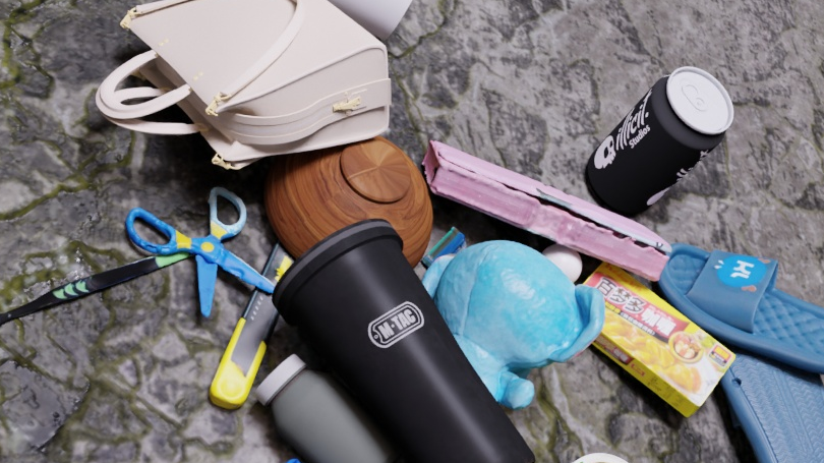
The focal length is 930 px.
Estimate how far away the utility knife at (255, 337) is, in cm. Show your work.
Edges: (285, 250), (222, 408)
Actual size across the line of sight ≈ 13.5 cm
Size in pixels = sqrt((285 - 222)^2 + (408 - 250)^2) = 170 px
Distance = focal length * actual size / size in pixels = 930 * 13.5 / 170 = 73.9 cm
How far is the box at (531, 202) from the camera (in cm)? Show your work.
Edges: (422, 161), (667, 260)
Actual size across the line of sight ≈ 24.1 cm
Size in pixels = sqrt((667 - 422)^2 + (260 - 161)^2) = 264 px
Distance = focal length * actual size / size in pixels = 930 * 24.1 / 264 = 84.9 cm
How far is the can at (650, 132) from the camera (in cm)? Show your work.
Edges: (597, 202), (719, 80)
Actual size across the line of sight ≈ 16.4 cm
Size in pixels = sqrt((719 - 597)^2 + (202 - 80)^2) = 173 px
Distance = focal length * actual size / size in pixels = 930 * 16.4 / 173 = 88.2 cm
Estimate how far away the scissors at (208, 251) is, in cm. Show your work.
Edges: (220, 187), (260, 290)
Actual size across the line of sight ≈ 8.7 cm
Size in pixels = sqrt((260 - 220)^2 + (290 - 187)^2) = 110 px
Distance = focal length * actual size / size in pixels = 930 * 8.7 / 110 = 73.6 cm
